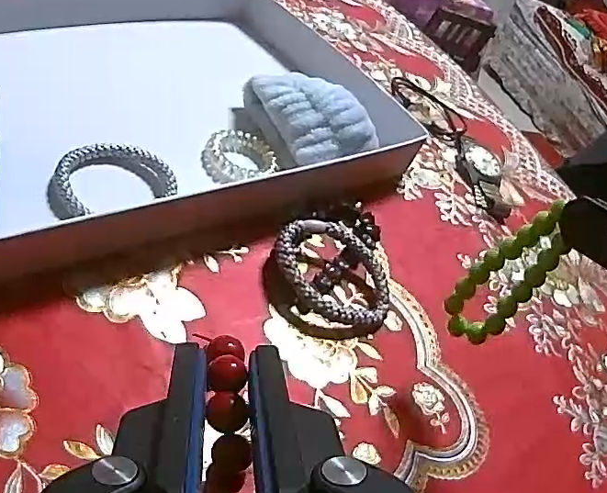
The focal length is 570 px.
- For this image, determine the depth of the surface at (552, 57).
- 248.7 cm from the camera.
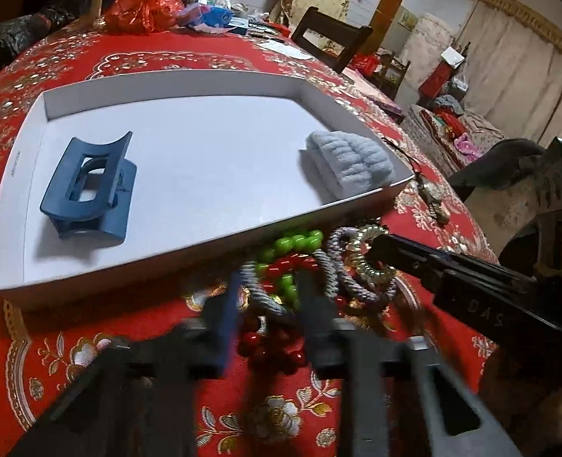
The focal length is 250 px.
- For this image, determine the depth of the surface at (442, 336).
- 16.2 cm from the camera.
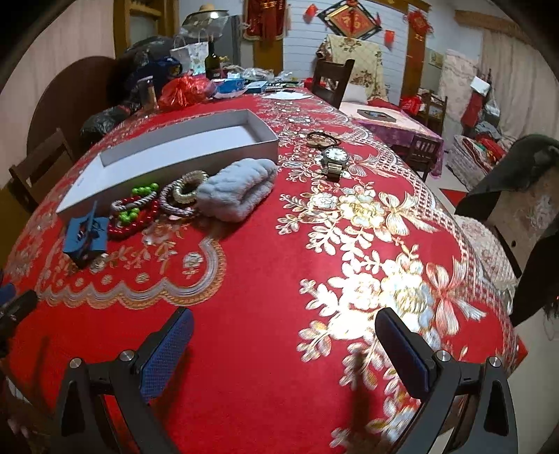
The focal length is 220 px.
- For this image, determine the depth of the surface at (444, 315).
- 12.6 cm from the camera.
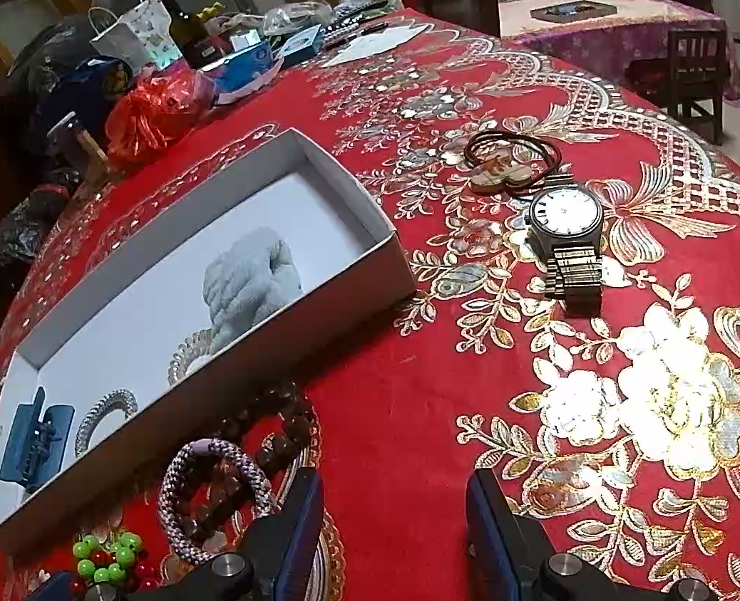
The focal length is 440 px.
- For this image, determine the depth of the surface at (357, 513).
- 14.2 cm from the camera.
